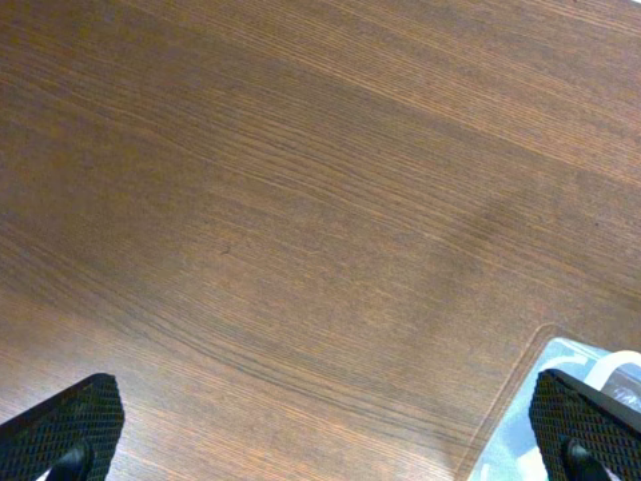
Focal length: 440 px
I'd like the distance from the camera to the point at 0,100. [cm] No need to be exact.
40
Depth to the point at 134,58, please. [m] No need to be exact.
0.39
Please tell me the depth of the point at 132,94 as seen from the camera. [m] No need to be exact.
0.39
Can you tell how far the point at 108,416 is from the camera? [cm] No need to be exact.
9
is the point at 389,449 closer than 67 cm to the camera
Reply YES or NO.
YES.
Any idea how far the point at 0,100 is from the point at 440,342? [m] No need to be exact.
0.45
